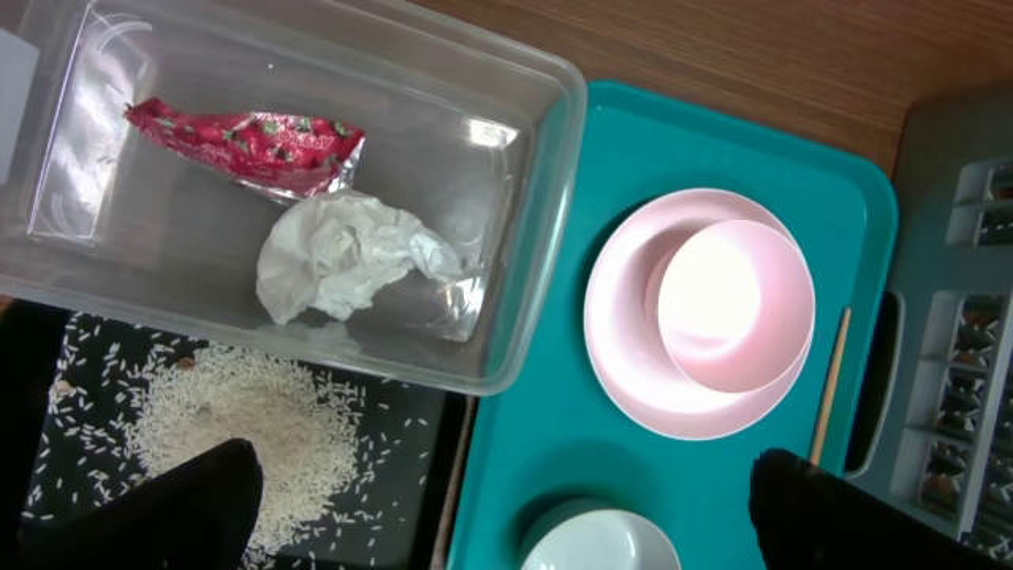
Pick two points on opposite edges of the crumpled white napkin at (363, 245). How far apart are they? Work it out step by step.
True size ≈ 10.6 cm
Opposite edges: (257, 284), (423, 224)
Apparent size = √((423 - 257)² + (284 - 224)²) = 177 px
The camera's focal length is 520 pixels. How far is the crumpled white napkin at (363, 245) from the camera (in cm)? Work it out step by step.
Depth = focal length · true size / apparent size = 520 · 10.6 / 177 = 31.1 cm
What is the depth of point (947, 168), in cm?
39.2
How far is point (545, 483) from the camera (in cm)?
38.4
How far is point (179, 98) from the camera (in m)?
0.332
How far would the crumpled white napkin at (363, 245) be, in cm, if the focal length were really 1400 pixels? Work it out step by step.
Depth = focal length · true size / apparent size = 1400 · 10.6 / 177 = 83.8 cm
